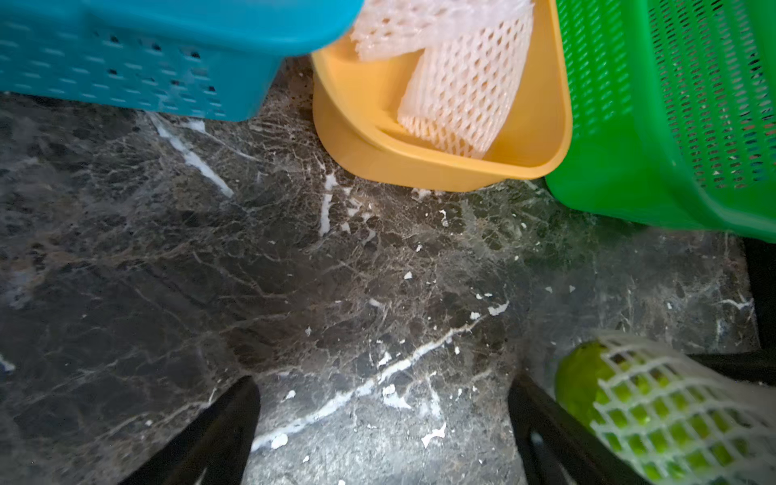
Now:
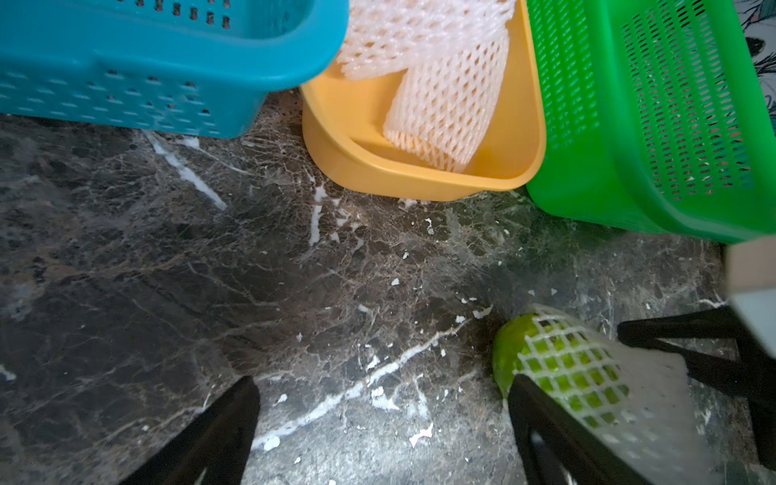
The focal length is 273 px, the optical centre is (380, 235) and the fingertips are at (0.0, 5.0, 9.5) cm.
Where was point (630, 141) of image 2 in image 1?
[665, 129]
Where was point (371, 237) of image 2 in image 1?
[383, 228]
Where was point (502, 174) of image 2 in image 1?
[524, 162]
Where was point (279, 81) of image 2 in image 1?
[293, 43]
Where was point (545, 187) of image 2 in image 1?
[564, 179]
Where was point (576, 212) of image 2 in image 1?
[598, 206]
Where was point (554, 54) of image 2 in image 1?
[580, 36]
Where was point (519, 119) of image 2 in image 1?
[542, 104]
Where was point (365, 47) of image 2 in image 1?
[381, 22]
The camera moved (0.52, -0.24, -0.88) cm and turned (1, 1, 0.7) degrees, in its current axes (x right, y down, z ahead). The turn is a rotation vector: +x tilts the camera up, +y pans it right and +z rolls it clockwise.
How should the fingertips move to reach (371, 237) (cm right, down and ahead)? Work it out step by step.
In image 1: (383, 228)
Lens distortion: small
Corrected for the turn = (383, 228) rotated by (-1, -1, -0.7) degrees = (378, 233)
Parallax in x = 378 - 371 = 7 px, too small to triangulate
Depth ≈ 19.2 cm
Right of the camera = (x - centre x) · depth / focal length = (371 - 380) · 19.2 / 273 = -0.6 cm
Down from the camera = (y - centre y) · depth / focal length = (237 - 235) · 19.2 / 273 = 0.1 cm
Offset = (right, down, depth) - fingertips = (-0.6, 0.1, 19.2) - (0.0, 5.0, 9.5) = (-0.6, -4.9, 9.7) cm
If I closed now, would that point be between the fingertips? no
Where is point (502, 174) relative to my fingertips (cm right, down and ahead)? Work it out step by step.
In image 1: (524, 162)
Lens distortion: small
Corrected for the turn = (524, 162) rotated by (-1, -1, -0.7) degrees = (516, 166)
Parallax in x = 516 - 502 = 14 px
Pixels from centre = 516 - 380 = 136 px
Depth = (focal length · move right - pixels from centre · move ahead) / parallax = (273 · 0.52 - 136 · (-0.88)) / 14 = (141.96 - (-119.68)) / 14 = 261.64 / 14 = 18.7 cm
Right of the camera ≈ 8.3 cm
Down from the camera ≈ -3.9 cm
Offset = (right, down, depth) - fingertips = (8.3, -3.9, 18.7) - (0.0, 5.0, 9.5) = (8.3, -8.9, 9.2) cm
If I closed now, would that point be between the fingertips? no
